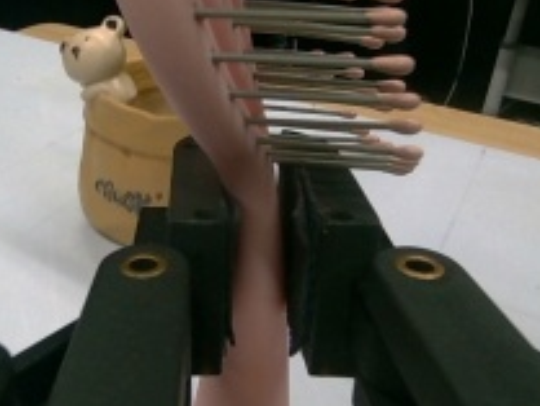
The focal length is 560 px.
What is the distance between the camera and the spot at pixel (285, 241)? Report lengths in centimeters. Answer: 9.6 cm
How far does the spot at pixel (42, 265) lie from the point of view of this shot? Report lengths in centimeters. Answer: 25.4 cm
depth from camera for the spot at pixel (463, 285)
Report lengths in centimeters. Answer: 7.3 cm
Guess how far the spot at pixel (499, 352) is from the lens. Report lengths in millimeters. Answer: 62 mm
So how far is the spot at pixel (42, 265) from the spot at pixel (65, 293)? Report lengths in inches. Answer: 1.0 in
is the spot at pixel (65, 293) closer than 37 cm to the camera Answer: yep
